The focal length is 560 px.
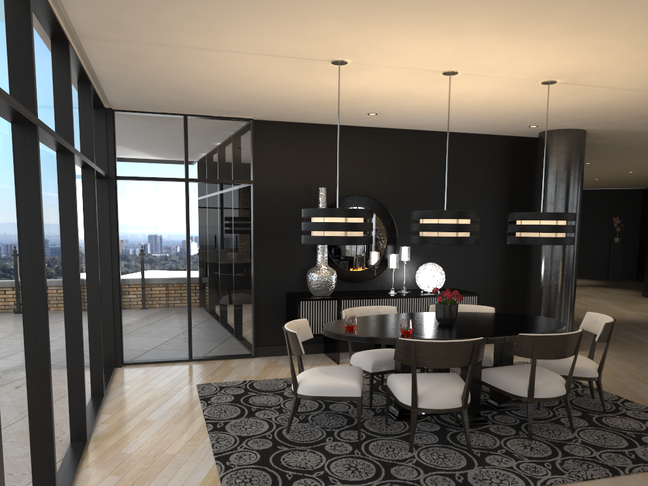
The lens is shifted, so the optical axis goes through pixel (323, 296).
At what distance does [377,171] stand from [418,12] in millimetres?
3670

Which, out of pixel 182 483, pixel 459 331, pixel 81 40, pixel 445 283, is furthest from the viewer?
pixel 445 283

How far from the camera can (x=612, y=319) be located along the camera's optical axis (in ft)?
15.2

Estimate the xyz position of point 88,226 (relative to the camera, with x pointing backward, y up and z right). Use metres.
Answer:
(-4.70, 0.59, -1.98)

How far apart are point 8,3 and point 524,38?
2.87m

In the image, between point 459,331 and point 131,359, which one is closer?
point 459,331

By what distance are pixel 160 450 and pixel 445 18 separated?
10.8 feet

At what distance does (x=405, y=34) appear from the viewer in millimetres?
3467

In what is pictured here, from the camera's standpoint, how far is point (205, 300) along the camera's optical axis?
6374 mm

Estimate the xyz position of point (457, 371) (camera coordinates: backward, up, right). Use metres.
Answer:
(-6.01, -0.80, 1.44)

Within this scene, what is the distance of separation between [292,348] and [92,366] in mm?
1858

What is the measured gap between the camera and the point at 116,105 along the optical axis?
5.65m

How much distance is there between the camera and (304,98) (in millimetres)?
5236

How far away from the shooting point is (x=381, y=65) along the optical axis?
4.14 m

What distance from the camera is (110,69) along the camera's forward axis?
4330mm

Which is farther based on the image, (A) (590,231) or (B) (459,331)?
(A) (590,231)

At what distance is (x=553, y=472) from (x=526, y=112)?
151 inches

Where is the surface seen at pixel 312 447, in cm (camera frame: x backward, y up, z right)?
(-389, -105, -8)

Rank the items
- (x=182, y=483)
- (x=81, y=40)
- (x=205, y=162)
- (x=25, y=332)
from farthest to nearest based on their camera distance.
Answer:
(x=205, y=162)
(x=81, y=40)
(x=182, y=483)
(x=25, y=332)

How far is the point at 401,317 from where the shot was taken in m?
4.86

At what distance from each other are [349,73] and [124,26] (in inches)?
68.1

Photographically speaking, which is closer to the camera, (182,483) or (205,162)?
(182,483)

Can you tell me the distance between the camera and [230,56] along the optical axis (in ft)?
12.9
